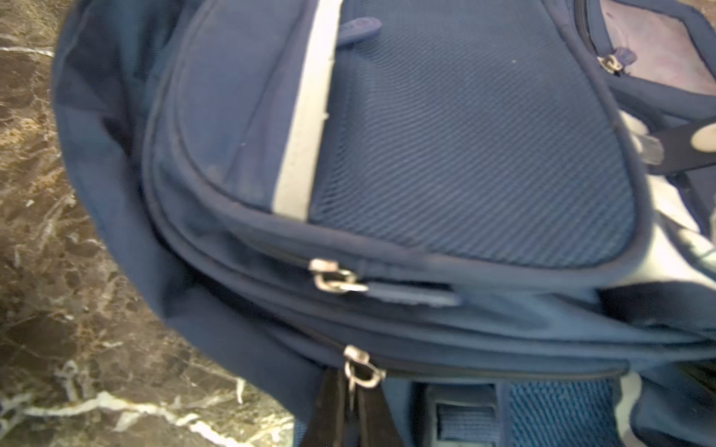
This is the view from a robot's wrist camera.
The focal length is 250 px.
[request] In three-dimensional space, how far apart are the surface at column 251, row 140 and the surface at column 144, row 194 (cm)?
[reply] ~4.7 centimetres
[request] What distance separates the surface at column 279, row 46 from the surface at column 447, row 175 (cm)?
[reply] ~7.5 centimetres
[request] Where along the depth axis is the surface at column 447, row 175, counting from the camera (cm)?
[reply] ~7.6 centimetres
